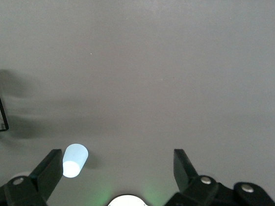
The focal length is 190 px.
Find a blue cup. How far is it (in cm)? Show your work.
Location: (75, 160)
Edge pixels: (65, 176), (81, 144)
Apparent size = √((81 − 65)² + (176 − 144)²) = 36 px
Actual size ≈ 10.8 cm
Depth = focal length × actual size ÷ apparent size = 190 × 10.8 ÷ 36 = 57.0 cm
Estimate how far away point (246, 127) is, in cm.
62.6
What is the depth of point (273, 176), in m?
0.68
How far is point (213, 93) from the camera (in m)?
0.59
